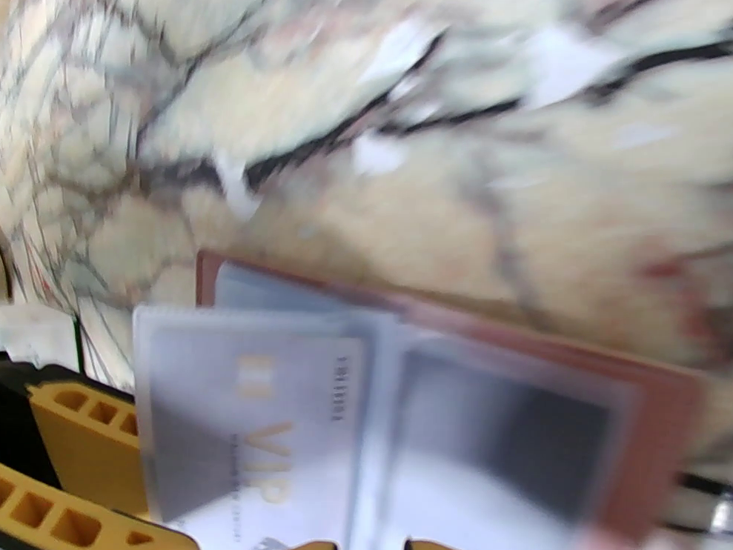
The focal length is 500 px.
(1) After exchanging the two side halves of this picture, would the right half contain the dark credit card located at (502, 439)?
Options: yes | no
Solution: no
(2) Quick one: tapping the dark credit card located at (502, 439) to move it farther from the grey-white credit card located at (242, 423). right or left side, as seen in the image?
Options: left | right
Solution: left
